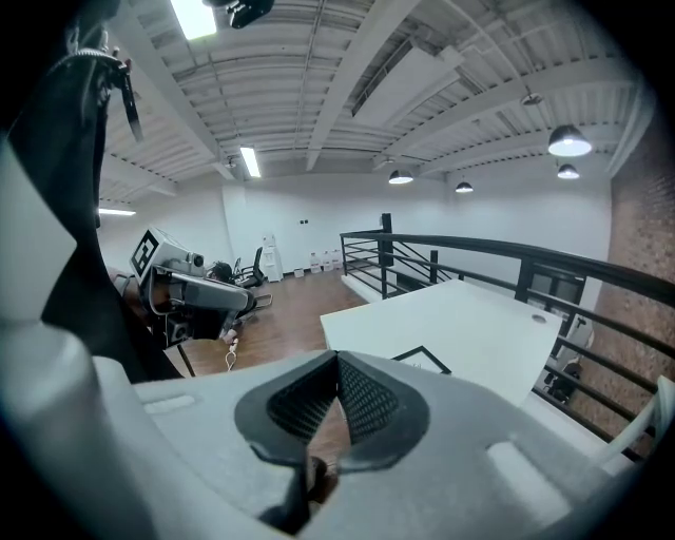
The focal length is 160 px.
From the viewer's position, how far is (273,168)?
3.36 meters

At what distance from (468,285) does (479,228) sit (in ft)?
17.19

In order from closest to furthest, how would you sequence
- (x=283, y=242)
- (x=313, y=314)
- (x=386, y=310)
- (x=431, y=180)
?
(x=386, y=310) < (x=313, y=314) < (x=283, y=242) < (x=431, y=180)

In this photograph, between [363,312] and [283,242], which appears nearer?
[363,312]

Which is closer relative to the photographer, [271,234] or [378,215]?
[271,234]

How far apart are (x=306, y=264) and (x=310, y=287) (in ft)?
3.54

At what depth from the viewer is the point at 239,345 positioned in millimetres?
1595

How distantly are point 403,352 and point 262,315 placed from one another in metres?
2.34

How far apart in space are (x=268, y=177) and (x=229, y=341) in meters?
3.62

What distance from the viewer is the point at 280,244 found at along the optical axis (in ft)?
12.63

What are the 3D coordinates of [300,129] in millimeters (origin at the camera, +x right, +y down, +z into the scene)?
(-682, -2493, 2207)

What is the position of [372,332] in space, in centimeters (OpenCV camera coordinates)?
(11.5, 21.0, 51.4)

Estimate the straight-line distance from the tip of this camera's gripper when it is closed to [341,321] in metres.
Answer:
0.51

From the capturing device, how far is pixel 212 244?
3.25 meters

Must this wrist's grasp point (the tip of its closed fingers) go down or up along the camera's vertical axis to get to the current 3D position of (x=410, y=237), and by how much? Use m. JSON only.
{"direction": "up", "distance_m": 0.357}

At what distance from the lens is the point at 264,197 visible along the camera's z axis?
3.48 metres

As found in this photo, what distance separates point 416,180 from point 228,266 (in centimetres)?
551.6

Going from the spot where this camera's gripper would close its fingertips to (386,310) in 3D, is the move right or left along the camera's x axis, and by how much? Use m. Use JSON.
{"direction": "right", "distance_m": 0.204}

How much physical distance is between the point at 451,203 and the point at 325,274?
202.68 inches

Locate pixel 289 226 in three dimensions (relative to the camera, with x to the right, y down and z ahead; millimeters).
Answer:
(-1243, -1127, 3824)

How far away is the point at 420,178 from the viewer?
447.7 cm

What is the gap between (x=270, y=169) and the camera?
10.986 ft

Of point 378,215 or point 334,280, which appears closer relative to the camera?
point 334,280

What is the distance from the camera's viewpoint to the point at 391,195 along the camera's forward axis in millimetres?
4348

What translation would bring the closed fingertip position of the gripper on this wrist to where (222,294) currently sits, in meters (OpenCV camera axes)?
(-0.125, -0.026, 0.049)

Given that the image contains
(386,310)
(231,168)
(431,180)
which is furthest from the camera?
(431,180)

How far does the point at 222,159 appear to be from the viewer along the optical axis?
2137 mm
